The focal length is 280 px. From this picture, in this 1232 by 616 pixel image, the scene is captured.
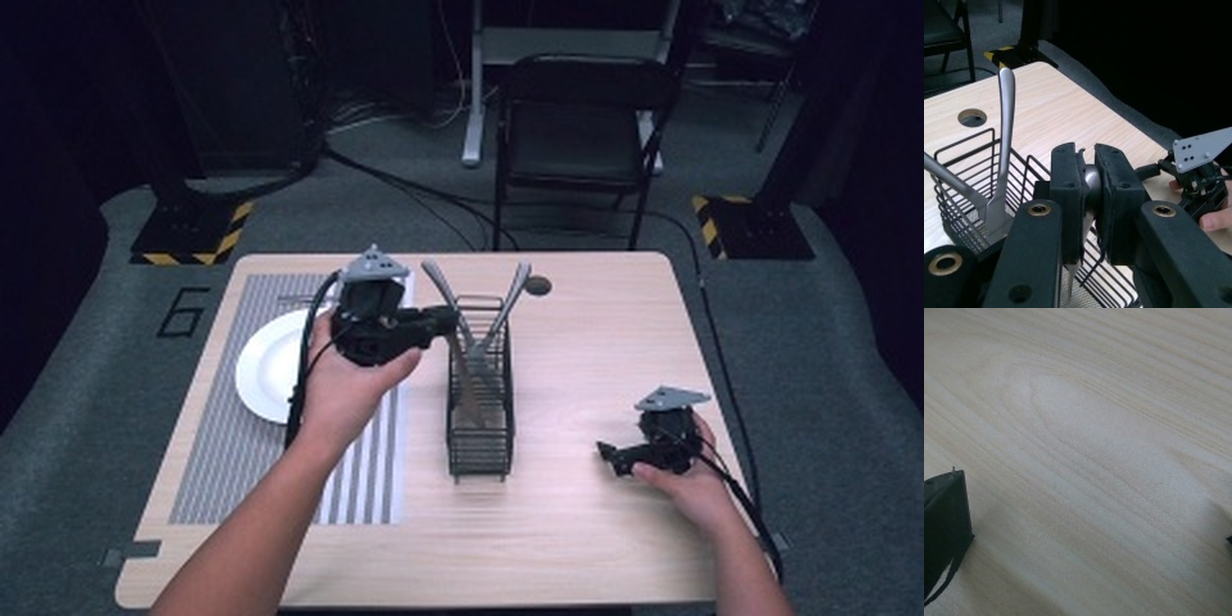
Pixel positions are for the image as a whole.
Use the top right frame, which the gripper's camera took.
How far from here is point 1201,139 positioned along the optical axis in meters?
0.35

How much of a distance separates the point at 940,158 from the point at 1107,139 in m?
0.29

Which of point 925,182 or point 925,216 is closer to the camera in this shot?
point 925,216

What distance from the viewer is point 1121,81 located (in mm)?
1421

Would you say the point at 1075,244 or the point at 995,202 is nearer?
the point at 1075,244

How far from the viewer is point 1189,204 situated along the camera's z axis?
14.70 inches

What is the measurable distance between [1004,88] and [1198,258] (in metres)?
0.25

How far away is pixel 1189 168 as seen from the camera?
1.113 feet

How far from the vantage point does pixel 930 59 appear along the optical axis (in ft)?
5.04

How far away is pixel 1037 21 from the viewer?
1545mm

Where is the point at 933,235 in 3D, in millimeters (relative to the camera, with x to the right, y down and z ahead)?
(-178, 100, 332)

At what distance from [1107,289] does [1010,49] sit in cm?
172.0

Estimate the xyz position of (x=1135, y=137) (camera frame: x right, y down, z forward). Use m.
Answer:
(0.109, -0.031, 0.544)

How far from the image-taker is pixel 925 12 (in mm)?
1070

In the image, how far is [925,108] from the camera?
0.47 meters

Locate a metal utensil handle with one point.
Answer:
(1089,183)

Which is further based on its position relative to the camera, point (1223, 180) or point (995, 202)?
point (1223, 180)

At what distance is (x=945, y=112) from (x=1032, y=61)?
1286mm
